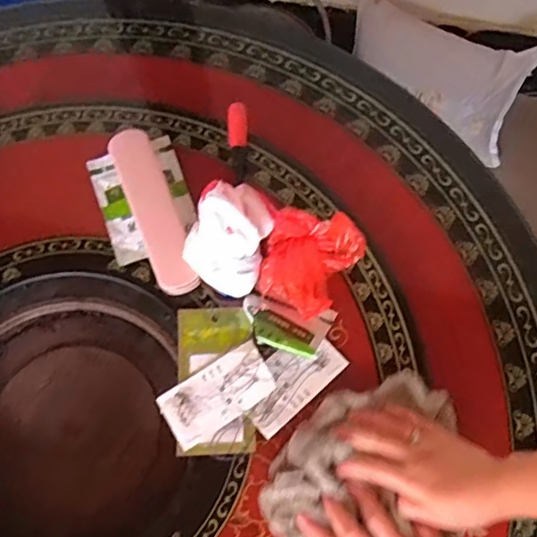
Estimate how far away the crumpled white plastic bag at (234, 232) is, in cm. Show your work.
Endpoints: (247, 184), (215, 291)
Actual span ≈ 11.4 cm
Span in the image = √((247 - 215)² + (291 - 184)²) = 112 px
Focal length ≈ 550 px
Distance from the camera = focal length · actual span / span in the image = 550 · 11.4 / 112 = 56.0 cm
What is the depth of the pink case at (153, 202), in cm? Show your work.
Endpoints: (123, 130), (186, 294)
Actual span ≈ 19.5 cm
Span in the image = √((186 - 123)² + (294 - 130)²) = 176 px
Distance from the camera = focal length · actual span / span in the image = 550 · 19.5 / 176 = 60.9 cm
